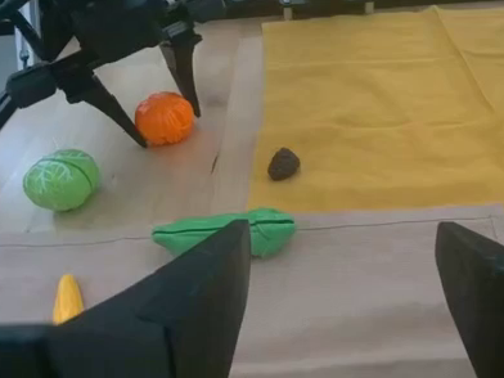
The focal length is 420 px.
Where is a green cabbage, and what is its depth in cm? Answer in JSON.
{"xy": [63, 181], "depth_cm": 31.1}
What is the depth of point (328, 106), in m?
0.413
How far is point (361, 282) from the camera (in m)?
0.273
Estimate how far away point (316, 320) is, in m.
0.256
